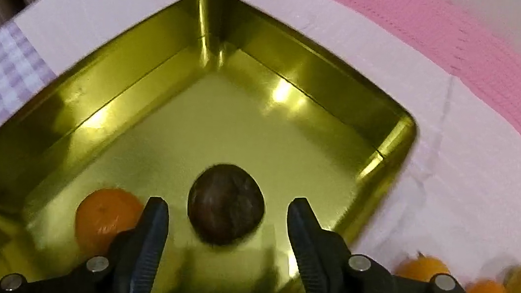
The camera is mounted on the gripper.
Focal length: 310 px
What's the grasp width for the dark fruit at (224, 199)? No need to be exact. Probably around 4 cm.
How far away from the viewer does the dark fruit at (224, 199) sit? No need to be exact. 14 cm or so.
